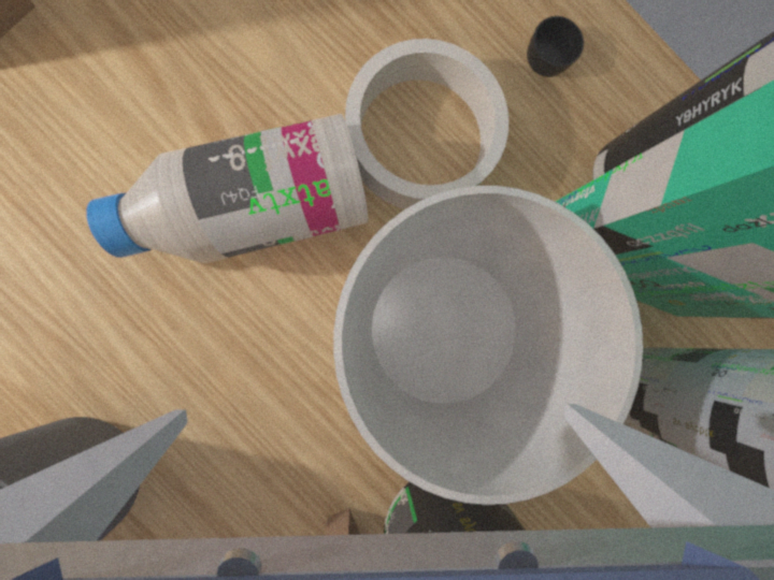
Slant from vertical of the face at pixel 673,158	0 deg
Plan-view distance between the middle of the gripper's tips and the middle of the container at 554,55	22 cm
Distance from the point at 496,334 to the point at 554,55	18 cm
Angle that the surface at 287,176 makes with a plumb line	78 deg
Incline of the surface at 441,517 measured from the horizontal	90 deg
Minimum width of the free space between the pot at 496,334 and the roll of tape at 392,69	2 cm
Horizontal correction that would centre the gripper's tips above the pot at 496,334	5 cm
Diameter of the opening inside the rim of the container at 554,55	3 cm
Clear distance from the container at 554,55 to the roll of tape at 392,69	4 cm
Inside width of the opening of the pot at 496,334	11 cm
